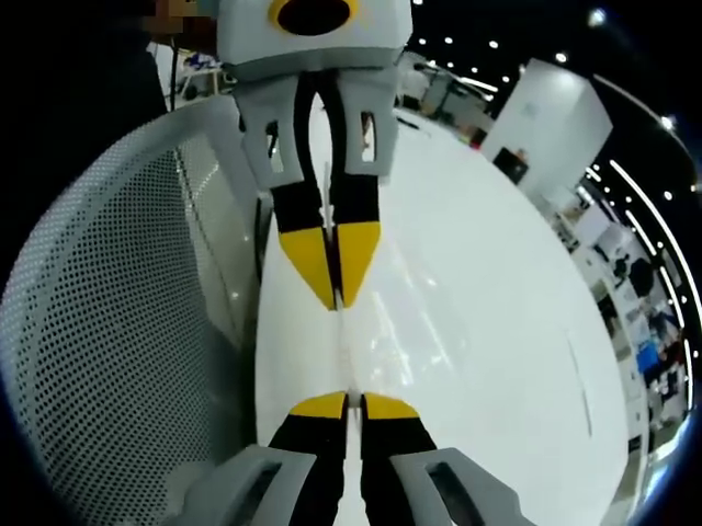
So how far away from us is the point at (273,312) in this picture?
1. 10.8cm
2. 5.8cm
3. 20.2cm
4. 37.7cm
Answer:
3.
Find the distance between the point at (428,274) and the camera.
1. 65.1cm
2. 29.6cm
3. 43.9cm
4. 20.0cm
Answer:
2.
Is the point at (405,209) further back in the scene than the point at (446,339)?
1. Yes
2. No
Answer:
1.
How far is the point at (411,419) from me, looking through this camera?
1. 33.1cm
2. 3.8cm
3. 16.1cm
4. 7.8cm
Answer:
4.
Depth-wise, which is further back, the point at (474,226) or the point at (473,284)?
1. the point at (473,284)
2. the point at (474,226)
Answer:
2.
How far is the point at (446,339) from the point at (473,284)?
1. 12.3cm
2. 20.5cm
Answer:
1.
